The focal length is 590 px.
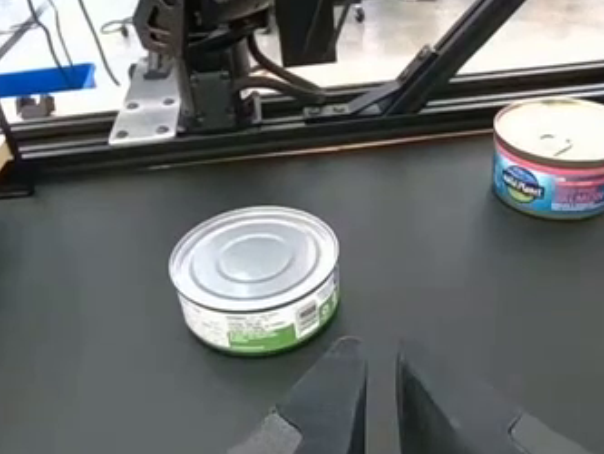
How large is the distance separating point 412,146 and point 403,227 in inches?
4.32

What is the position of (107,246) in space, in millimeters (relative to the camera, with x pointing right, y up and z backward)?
(-122, -13, -375)

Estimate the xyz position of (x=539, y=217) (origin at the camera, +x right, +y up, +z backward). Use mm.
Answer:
(148, 6, -361)

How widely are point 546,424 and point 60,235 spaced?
1.021 feet

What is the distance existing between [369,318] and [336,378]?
8.65 inches

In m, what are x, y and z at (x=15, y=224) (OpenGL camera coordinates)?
(-0.195, 0.001, -0.407)

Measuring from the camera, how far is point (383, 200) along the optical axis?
1.288 ft

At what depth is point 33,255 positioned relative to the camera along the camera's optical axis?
37.4 centimetres

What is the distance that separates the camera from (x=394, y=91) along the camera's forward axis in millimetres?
465

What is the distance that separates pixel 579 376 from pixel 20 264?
32.1 cm

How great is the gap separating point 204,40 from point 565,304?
0.956 ft

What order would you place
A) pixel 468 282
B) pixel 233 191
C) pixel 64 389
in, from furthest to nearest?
pixel 233 191 → pixel 468 282 → pixel 64 389

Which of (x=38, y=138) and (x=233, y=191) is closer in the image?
(x=233, y=191)

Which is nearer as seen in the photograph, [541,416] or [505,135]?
[541,416]

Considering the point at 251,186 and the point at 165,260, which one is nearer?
the point at 165,260

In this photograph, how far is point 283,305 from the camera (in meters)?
0.273

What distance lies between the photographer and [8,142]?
1.356 feet

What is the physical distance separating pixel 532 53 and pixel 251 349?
43.2 cm

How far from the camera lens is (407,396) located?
0.296 ft

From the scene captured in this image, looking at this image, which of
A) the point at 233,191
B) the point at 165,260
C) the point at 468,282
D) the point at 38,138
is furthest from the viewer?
the point at 38,138

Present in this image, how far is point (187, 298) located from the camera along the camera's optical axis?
0.280 meters

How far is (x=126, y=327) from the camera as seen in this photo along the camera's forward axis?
310mm

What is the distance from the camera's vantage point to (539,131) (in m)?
0.368
